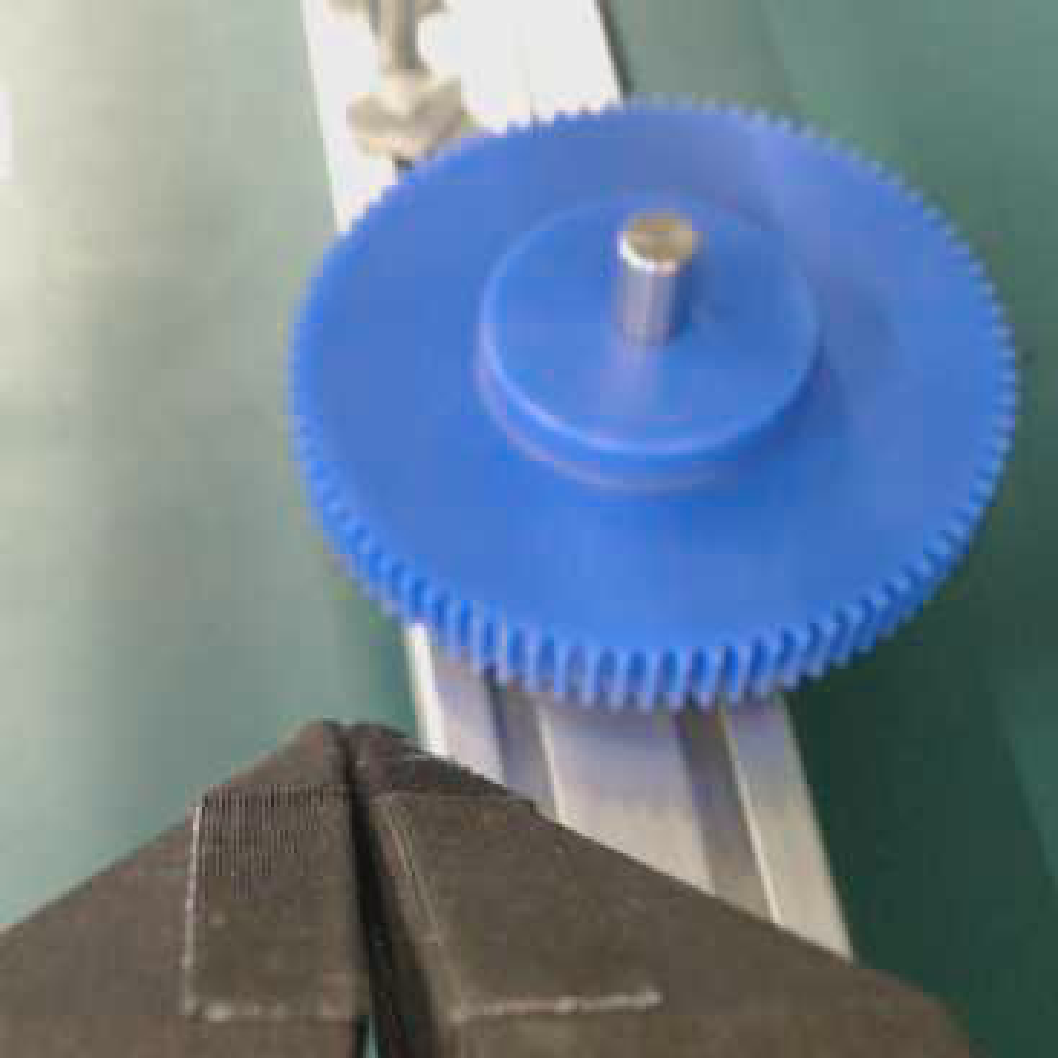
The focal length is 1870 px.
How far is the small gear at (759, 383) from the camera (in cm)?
30.9
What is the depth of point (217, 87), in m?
0.43
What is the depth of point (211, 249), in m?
0.40
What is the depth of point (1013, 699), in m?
0.33
